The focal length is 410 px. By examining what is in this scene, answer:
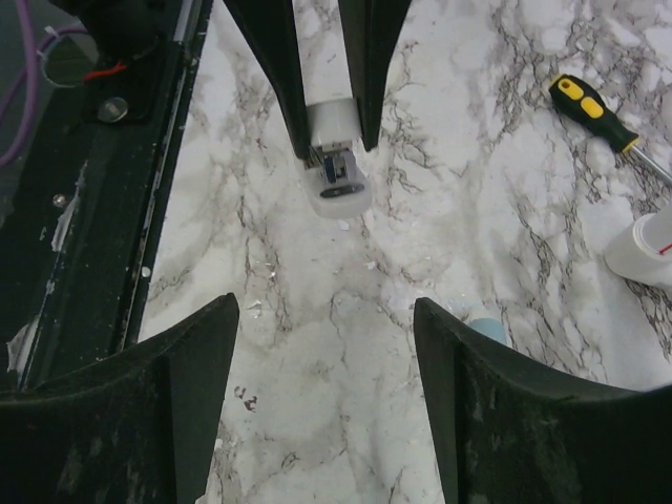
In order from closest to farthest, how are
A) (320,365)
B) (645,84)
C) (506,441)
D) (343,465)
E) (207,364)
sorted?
(506,441), (207,364), (343,465), (320,365), (645,84)

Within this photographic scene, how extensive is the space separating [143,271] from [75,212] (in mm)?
91

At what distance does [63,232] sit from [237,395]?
0.696 ft

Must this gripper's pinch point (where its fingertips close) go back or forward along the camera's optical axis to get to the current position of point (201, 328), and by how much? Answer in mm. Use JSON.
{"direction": "back", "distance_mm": 35}

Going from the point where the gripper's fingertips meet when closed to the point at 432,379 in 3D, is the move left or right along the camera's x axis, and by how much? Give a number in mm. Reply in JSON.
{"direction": "right", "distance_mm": 33}

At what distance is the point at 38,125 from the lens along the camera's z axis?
401mm

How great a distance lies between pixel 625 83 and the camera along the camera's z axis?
0.366 meters

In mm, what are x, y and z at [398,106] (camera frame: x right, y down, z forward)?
(54, -136, 377)

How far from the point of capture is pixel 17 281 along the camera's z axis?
33.5 cm

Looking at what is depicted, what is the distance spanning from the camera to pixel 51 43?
44.5 cm

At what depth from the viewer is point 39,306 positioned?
32.5cm

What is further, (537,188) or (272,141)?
(272,141)

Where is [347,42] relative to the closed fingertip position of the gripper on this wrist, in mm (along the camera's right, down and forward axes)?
(9, -101, 9)

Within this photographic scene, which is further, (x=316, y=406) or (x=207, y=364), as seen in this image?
(x=316, y=406)

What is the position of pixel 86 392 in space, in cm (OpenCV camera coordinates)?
(-4.3, 2.3, 6.9)

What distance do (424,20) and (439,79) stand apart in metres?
0.081

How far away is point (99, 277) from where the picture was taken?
0.335m

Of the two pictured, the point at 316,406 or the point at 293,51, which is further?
the point at 316,406

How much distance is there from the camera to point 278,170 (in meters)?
0.360

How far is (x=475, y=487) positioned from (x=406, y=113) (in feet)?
1.117

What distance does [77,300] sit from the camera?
1.075ft

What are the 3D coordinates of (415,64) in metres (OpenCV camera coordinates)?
(0.073, -0.184, 0.395)

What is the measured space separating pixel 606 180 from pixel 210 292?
1.082ft

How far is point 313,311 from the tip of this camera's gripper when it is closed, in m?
0.162

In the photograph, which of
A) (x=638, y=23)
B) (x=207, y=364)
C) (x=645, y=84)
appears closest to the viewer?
(x=207, y=364)

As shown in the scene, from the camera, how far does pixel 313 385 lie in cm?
28.8

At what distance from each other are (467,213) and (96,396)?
0.304 metres
